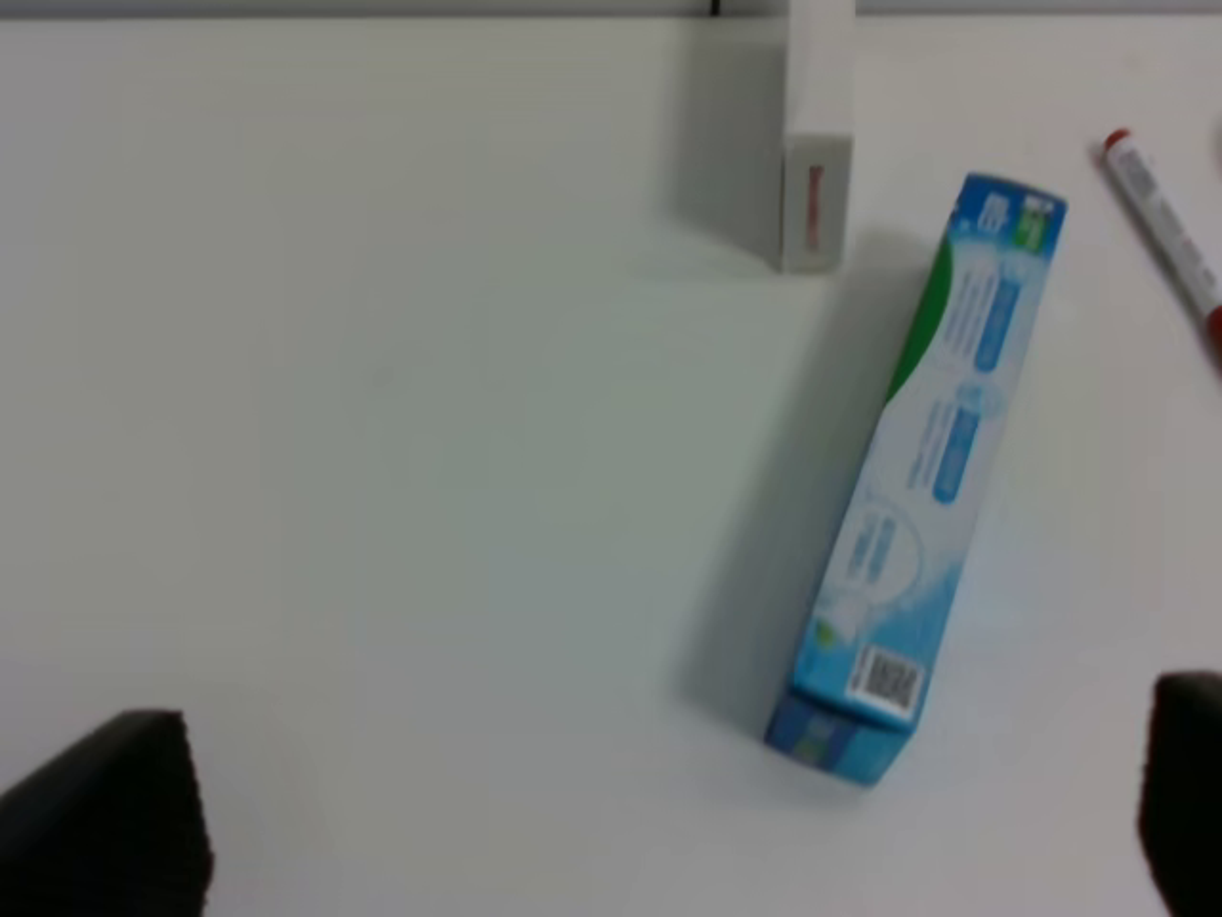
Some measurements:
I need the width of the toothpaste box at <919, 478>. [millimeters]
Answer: 40 mm
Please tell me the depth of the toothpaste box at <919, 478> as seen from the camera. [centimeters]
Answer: 39.2 cm
